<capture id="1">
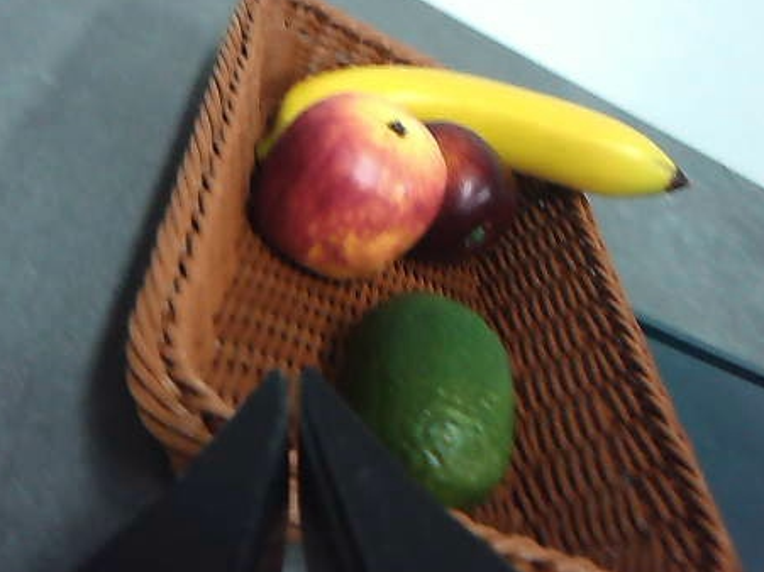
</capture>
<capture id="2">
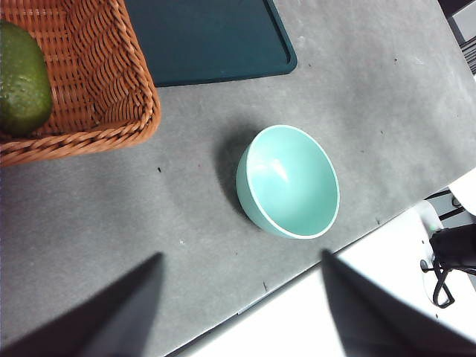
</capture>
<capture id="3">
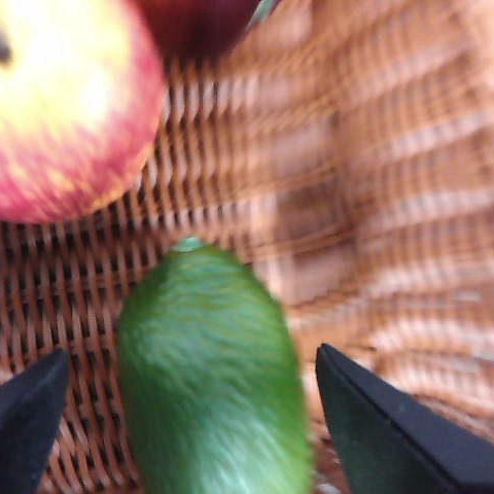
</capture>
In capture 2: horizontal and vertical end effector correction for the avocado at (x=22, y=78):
left by 149 mm, then up by 55 mm
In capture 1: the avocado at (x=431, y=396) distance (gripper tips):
121 mm
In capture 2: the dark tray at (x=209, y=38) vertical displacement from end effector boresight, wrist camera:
up by 87 mm
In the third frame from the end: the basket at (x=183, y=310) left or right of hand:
left
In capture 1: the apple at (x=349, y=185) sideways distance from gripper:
right by 19 mm
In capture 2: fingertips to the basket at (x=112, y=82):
left by 111 mm, then up by 47 mm, then forward by 191 mm
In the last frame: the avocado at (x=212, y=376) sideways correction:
right by 4 mm
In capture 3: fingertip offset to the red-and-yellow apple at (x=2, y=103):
left by 43 mm, then up by 65 mm, then forward by 2 mm
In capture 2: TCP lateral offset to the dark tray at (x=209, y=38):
left by 42 mm
